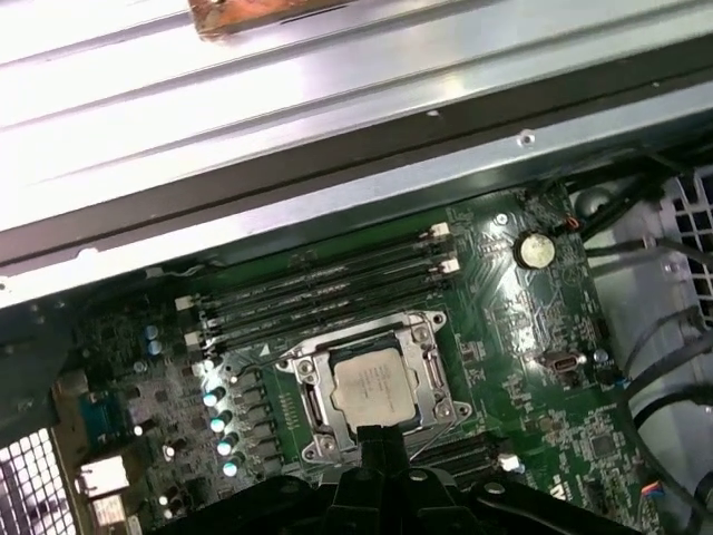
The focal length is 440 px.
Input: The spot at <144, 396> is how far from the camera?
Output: 25.8 cm
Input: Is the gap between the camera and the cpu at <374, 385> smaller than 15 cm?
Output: no
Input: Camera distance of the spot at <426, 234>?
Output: 25.4 cm
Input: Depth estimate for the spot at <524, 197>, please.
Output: 26.1 cm
